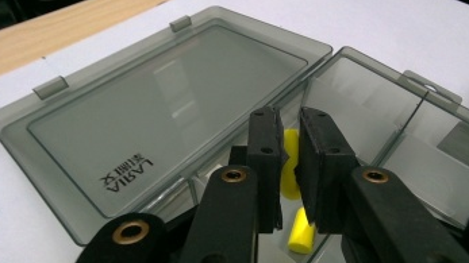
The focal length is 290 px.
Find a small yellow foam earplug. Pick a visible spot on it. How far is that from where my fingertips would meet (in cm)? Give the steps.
Where the fingertips would meet: pixel (293, 137), depth ≈ 11.2 cm
Small yellow foam earplug: pixel (300, 243), depth ≈ 15.0 cm
Forward = object depth − fingertip depth = 15.0 − 11.2 = 3.8 cm
Right of the fingertips ≈ 0.7 cm
Down from the fingertips ≈ 5.5 cm
Total distance = √(forward² + right² + down²) = √(3.8² + 0.7² + 5.5²) = 6.7 cm
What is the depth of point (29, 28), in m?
0.293
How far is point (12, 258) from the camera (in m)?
0.146
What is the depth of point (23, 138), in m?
0.187
